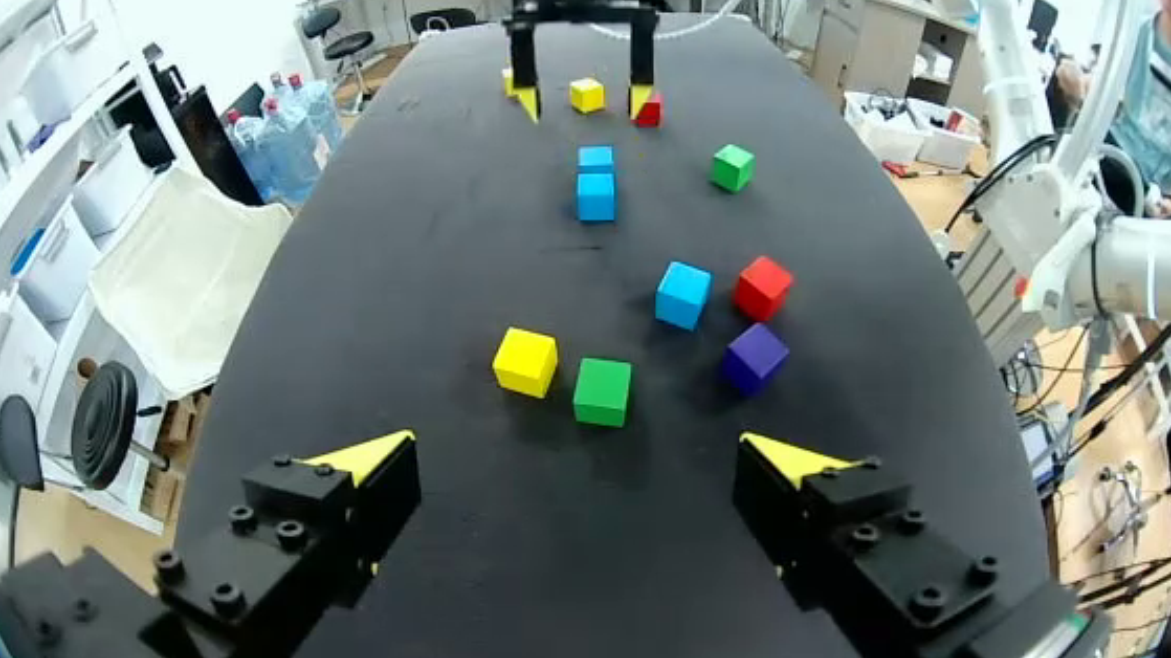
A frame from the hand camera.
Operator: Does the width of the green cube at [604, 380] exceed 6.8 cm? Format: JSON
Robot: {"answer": false}
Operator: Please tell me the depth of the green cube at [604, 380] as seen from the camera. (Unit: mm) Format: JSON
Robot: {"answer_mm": 251}
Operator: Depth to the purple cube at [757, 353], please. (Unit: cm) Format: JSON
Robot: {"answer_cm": 25.3}
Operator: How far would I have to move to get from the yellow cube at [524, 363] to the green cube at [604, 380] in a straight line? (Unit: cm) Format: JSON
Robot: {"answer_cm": 4.9}
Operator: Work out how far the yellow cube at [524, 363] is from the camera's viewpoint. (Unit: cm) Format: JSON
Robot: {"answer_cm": 26.0}
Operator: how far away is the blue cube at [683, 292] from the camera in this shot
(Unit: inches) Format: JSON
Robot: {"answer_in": 11.3}
